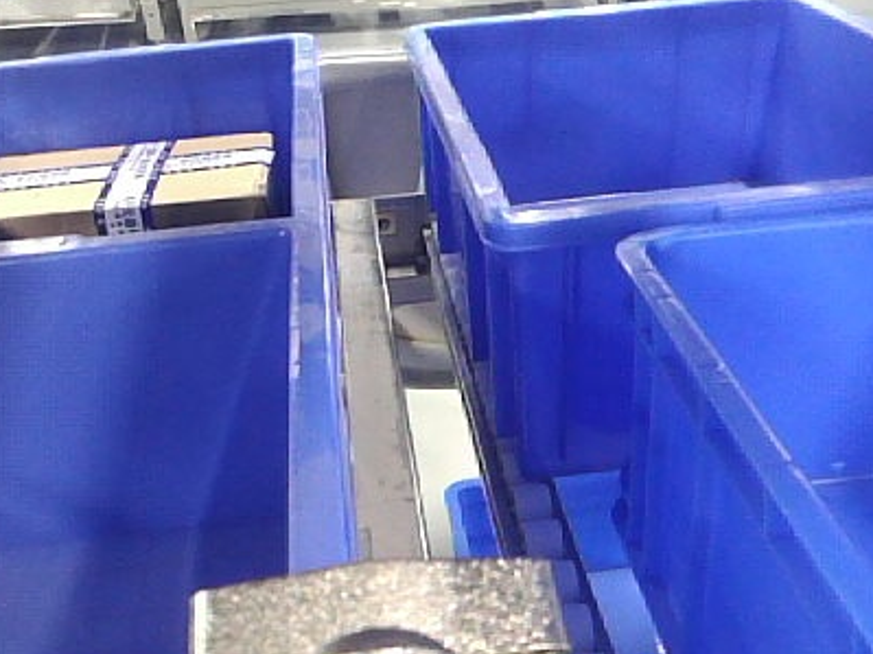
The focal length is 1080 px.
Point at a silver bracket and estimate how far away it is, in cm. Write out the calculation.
Pixel: (322, 628)
Edge pixels: (191, 643), (556, 599)
Span in the image = √((556 - 191)² + (643 - 599)²) = 368 px
Real span ≈ 4.1 cm
Distance = focal length · real span / span in the image = 1080 · 4.1 / 368 = 12.0 cm
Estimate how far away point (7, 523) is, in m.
0.577
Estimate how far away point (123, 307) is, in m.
0.519
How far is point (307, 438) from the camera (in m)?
0.411
